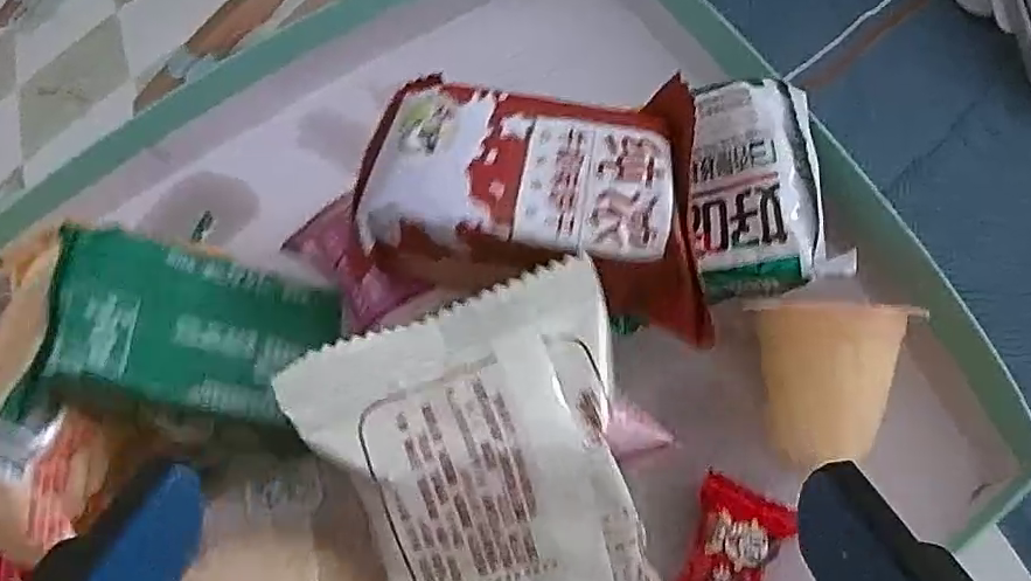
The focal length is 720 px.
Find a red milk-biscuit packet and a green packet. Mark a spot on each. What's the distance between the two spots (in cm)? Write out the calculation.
Red milk-biscuit packet: pixel (478, 184), depth: about 15.0 cm
Green packet: pixel (160, 332), depth: about 14.4 cm
Difference in the image plane: about 7.6 cm
Depth difference = 15.0 - 14.4 = 0.6 cm
Total distance = sqrt(difference in the image plane^2 + depth difference^2) = sqrt(7.6^2 + 0.6^2) = 7.6 cm
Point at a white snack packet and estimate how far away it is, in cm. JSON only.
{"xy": [465, 421], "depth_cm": 13.8}
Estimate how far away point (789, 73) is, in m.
0.221
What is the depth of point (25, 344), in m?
0.154
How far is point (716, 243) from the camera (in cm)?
15.9
